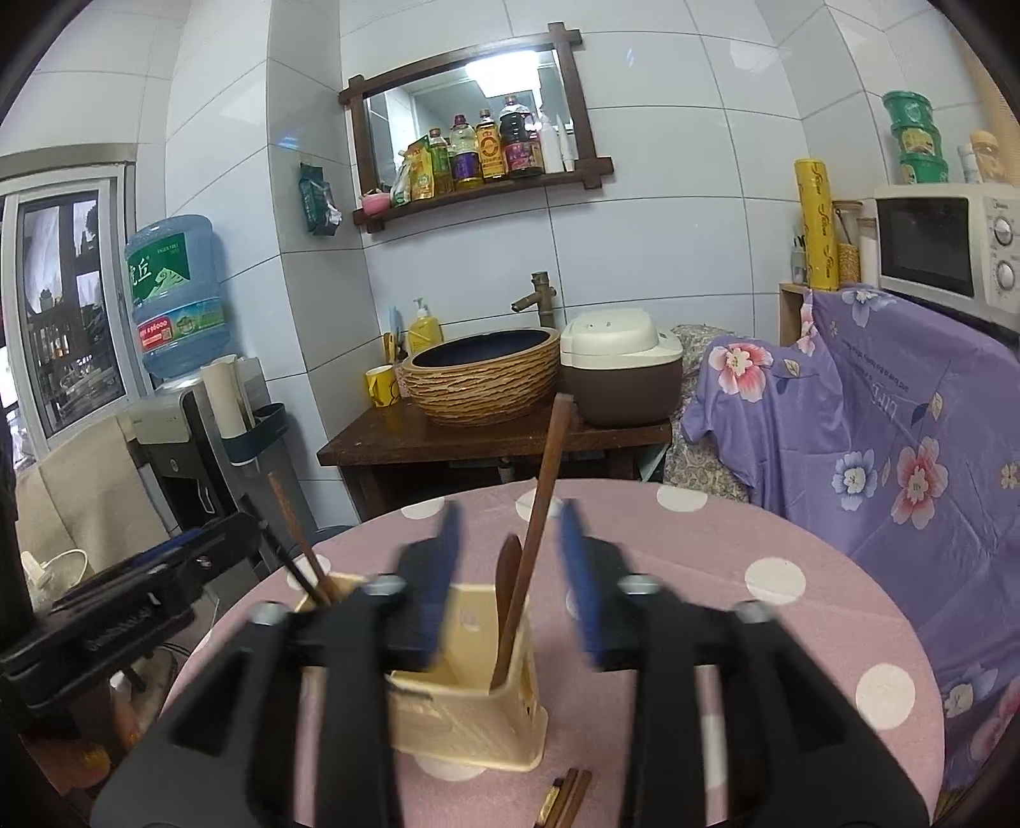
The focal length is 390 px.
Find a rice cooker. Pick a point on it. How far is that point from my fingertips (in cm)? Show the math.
Where the fingertips would meet: pixel (513, 519), depth ≈ 12.9 cm
Rice cooker: pixel (621, 366), depth ≈ 64.3 cm
Ahead = object depth − fingertip depth = 64.3 − 12.9 = 51.4 cm
Right of the fingertips ≈ 18.7 cm
Down from the fingertips ≈ -11.2 cm
Total distance = √(ahead² + right² + down²) = √(51.4² + 18.7² + (-11.2)²) = 55.8 cm
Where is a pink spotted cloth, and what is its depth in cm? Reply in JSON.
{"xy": [724, 553], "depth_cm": 36.9}
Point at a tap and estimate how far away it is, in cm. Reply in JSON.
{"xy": [543, 294], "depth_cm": 101.8}
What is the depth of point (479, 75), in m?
0.862
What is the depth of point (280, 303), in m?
0.799
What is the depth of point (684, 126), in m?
0.833
